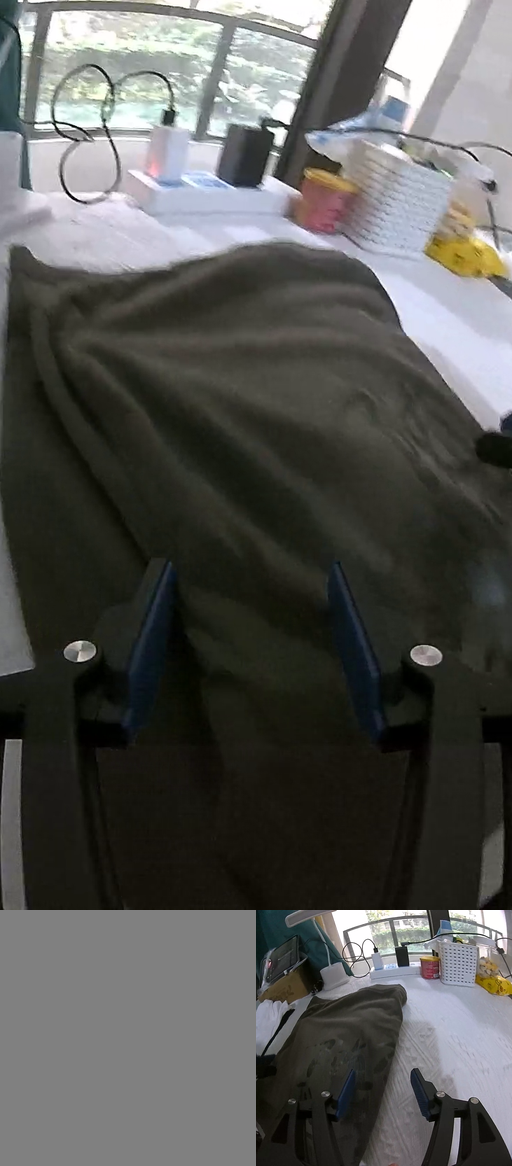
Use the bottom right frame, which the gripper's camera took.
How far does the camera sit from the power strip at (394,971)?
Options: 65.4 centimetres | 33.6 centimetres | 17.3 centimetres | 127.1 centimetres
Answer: 33.6 centimetres
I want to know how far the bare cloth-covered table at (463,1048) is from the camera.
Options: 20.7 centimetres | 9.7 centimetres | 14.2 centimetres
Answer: 14.2 centimetres
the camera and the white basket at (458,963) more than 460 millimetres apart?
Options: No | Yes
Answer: No
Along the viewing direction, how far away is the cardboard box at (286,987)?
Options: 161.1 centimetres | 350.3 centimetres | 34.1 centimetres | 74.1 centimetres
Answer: 34.1 centimetres
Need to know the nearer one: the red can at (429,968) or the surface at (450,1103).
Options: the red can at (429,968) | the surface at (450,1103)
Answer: the surface at (450,1103)
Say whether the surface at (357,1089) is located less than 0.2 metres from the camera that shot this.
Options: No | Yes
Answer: Yes
